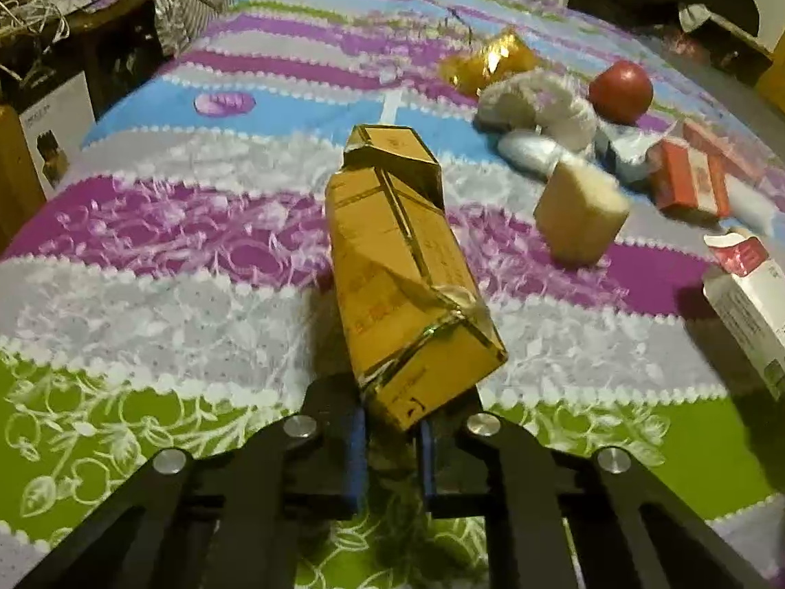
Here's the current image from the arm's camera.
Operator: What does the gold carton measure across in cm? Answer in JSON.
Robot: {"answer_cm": 3.4}
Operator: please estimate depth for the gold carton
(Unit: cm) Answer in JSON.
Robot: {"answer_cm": 9.2}
